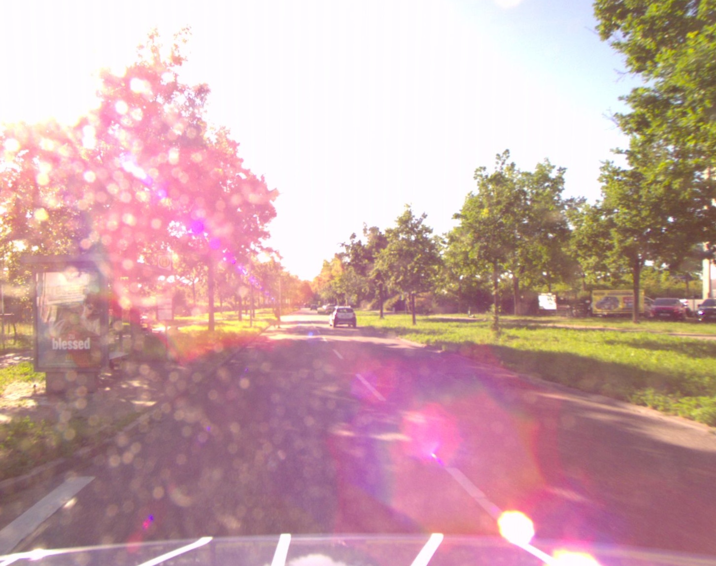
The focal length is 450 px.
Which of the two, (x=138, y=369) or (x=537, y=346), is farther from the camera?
(x=537, y=346)

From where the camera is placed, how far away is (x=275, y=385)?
9.46 m

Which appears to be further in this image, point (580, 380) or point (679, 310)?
point (679, 310)

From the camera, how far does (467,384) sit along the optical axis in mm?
9926

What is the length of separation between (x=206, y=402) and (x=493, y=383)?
20.1ft

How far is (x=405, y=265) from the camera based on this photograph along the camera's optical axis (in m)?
28.9

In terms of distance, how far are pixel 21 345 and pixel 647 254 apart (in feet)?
98.3

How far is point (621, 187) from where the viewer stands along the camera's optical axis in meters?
24.9

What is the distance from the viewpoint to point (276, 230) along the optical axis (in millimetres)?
39033

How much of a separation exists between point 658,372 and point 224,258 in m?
19.0

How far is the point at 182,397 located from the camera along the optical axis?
801cm

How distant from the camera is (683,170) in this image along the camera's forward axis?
873cm

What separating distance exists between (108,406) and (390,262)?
24175 millimetres

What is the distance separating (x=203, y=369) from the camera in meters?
11.7

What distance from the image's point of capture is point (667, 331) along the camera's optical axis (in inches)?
870

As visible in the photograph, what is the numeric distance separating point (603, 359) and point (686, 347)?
12.0 ft

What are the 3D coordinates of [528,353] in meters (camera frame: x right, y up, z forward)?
(4.75, -2.10, 13.92)

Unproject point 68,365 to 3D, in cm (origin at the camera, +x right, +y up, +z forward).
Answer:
(-515, -144, 712)

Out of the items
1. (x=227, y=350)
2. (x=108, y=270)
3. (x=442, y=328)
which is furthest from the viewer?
(x=442, y=328)

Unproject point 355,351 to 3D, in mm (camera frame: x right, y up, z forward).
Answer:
(-260, -2483, 16244)

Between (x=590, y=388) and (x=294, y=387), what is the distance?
5.57 meters

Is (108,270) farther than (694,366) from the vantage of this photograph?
No

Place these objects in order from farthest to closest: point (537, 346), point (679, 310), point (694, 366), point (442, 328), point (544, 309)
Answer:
point (544, 309), point (679, 310), point (442, 328), point (537, 346), point (694, 366)
